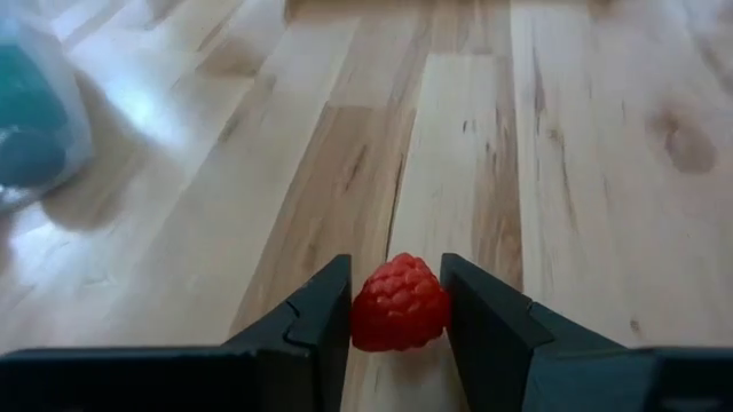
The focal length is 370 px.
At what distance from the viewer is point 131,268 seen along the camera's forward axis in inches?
5.19

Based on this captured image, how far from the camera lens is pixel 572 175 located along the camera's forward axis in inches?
5.54

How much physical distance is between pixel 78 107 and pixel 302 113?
0.097 meters

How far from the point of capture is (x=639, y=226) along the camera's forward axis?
0.125 meters

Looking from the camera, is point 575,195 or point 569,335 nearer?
point 569,335

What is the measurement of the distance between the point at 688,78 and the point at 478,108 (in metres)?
0.099

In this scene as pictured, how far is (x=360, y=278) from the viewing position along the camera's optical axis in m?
0.122

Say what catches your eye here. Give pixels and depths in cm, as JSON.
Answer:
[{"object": "small red raspberry-like berry", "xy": [400, 302], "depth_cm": 9.1}]

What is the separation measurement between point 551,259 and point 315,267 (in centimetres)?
7.8

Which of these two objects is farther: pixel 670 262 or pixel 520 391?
pixel 670 262

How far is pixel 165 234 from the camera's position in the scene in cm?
14.0

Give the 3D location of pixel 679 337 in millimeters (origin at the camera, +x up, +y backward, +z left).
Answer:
(-36, -103, -87)

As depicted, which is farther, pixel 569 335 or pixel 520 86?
pixel 520 86

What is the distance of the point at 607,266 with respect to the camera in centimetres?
11.8

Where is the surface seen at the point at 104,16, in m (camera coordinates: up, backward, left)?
(0.140, -0.266, 0.191)

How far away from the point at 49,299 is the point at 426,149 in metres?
0.149

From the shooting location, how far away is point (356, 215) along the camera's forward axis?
0.452ft

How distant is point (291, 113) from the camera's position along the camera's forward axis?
0.583 feet
